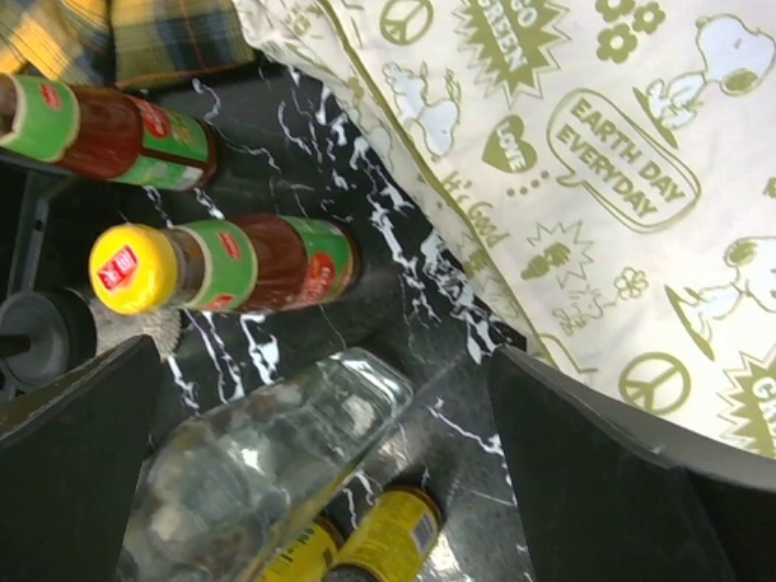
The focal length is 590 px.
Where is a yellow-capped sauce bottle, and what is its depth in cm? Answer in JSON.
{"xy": [100, 133], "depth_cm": 31.7}
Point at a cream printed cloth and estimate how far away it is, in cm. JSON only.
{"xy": [575, 80], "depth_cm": 28.2}
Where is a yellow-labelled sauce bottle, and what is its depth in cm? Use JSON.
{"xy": [380, 561], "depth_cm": 28.8}
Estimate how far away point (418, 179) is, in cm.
34.2
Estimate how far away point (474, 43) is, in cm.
31.2
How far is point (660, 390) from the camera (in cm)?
28.3
